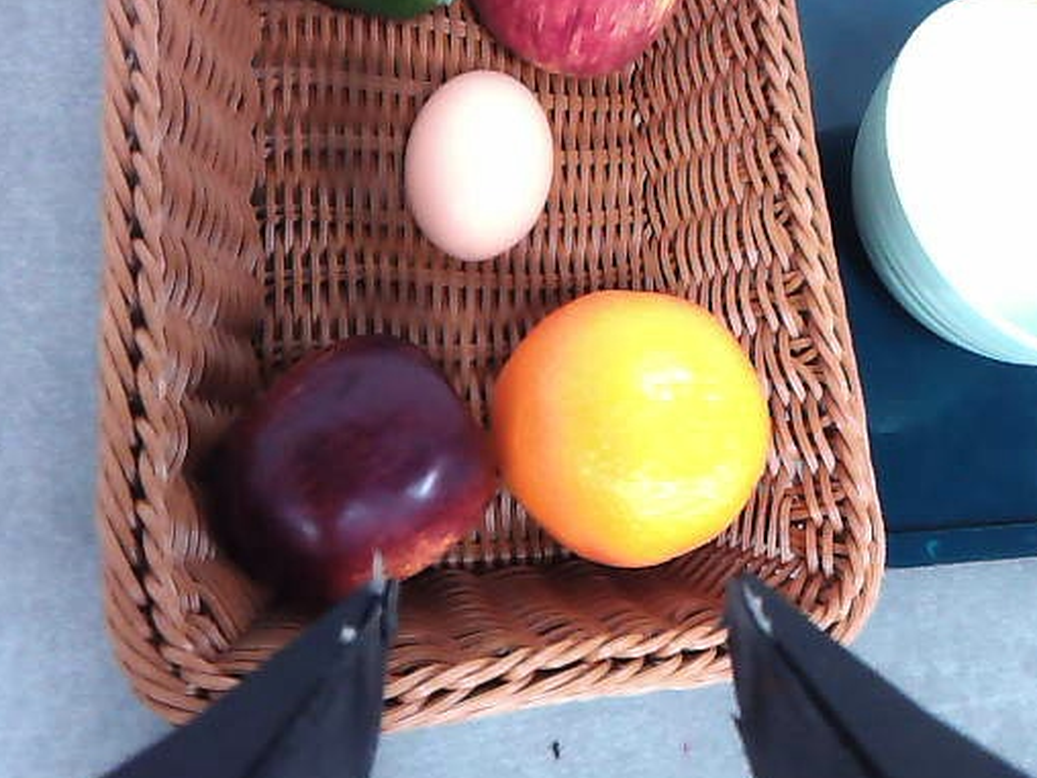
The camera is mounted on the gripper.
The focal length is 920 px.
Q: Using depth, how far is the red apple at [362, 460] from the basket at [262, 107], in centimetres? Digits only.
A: 13.6
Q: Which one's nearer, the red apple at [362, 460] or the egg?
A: red apple
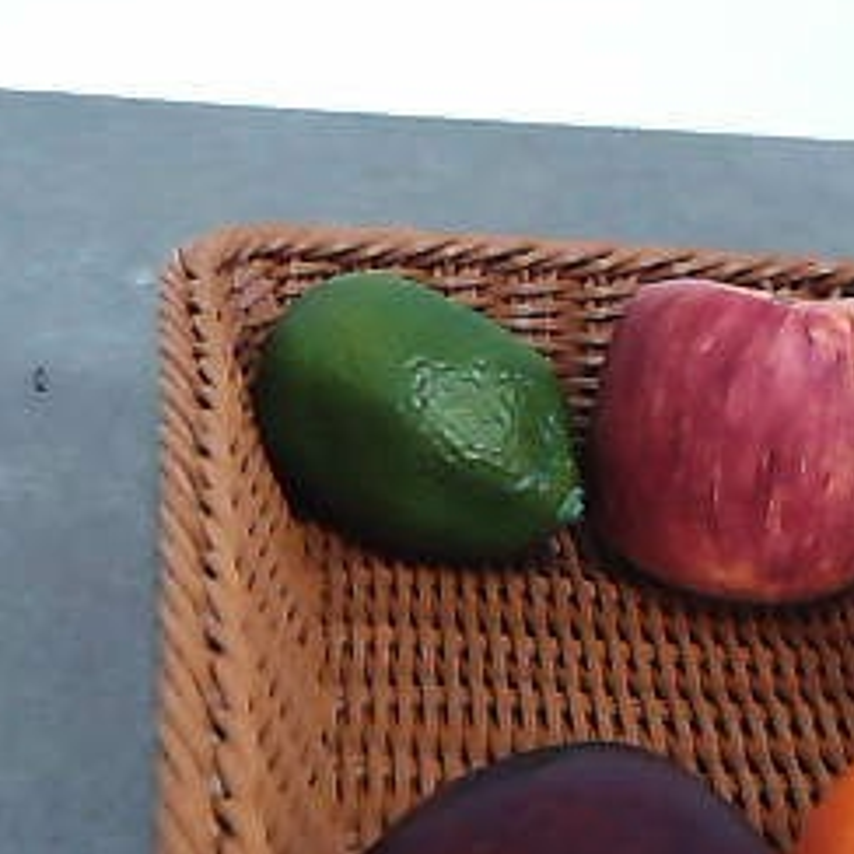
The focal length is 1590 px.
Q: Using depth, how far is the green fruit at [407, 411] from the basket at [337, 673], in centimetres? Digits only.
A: 6.0
